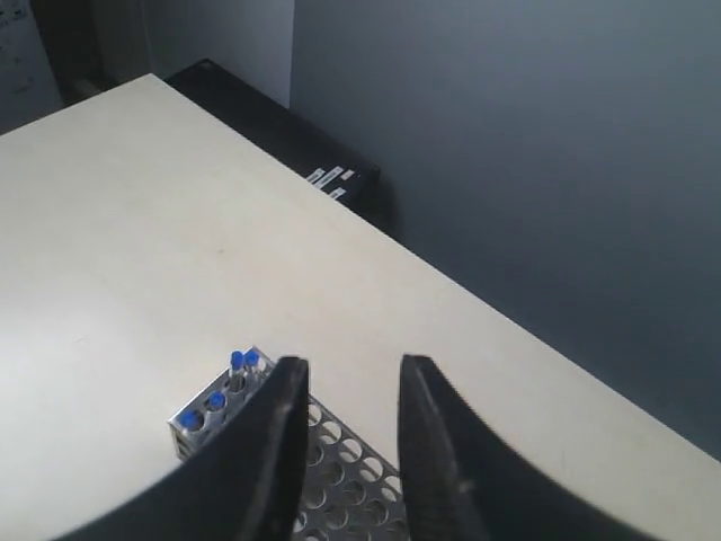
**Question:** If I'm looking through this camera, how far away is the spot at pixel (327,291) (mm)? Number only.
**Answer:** 752

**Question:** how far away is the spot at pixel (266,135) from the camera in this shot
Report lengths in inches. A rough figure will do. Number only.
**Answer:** 50

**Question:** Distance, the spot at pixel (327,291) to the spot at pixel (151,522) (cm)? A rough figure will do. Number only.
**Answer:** 69

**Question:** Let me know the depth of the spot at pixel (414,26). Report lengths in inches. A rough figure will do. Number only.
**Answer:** 39

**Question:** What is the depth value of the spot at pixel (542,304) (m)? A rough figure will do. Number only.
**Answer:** 1.14

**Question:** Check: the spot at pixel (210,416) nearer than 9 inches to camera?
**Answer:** No

